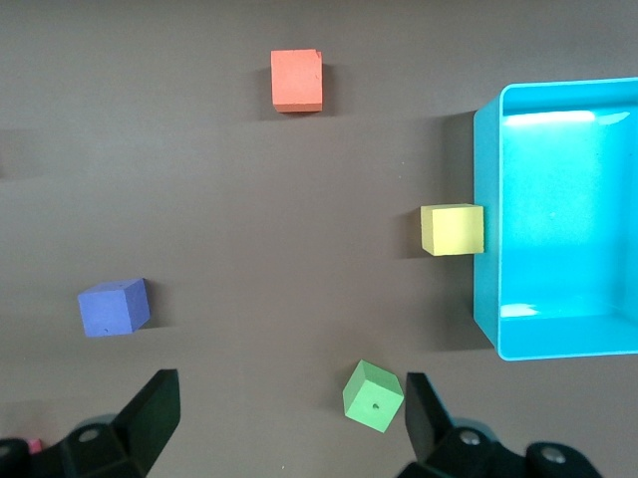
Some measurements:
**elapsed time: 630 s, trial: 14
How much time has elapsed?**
630 seconds have elapsed.

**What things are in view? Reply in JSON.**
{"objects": ["orange-red block", "yellow block", "blue block", "green block", "bright blue bin", "black gripper parts", "small pink object"]}

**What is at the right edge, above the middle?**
It is a bright blue, open box or bin.

**Tell me the distance from the viewpoint to the green cube at (374,395). Use m. Reply in plain English.**
Somewhere near 0.517 m.

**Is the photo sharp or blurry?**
The photo is mostly sharp, with the blocks' edges clearly visible.

